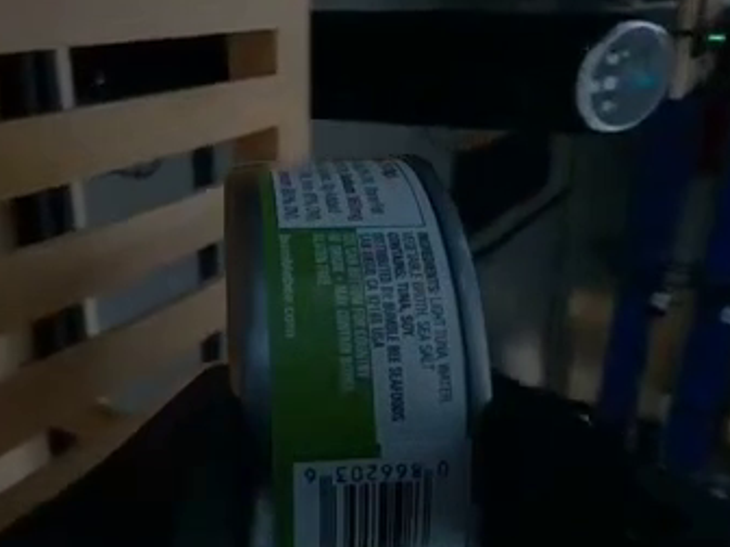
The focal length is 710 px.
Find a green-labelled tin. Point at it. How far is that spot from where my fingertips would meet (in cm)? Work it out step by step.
Where the fingertips would meet: at (351, 390), depth ≈ 10.9 cm
Green-labelled tin: at (357, 393), depth ≈ 9.1 cm
Ahead = object depth - fingertip depth = 9.1 - 10.9 = -1.8 cm
Right of the fingertips ≈ -0.1 cm
Down from the fingertips ≈ -0.3 cm
Distance = sqrt(ahead^2 + right^2 + down^2) = sqrt((-1.8)^2 + (-0.1)^2 + (-0.3)^2) = 1.8 cm
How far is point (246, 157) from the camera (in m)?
0.205
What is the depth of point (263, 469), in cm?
8.9
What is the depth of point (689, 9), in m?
2.028
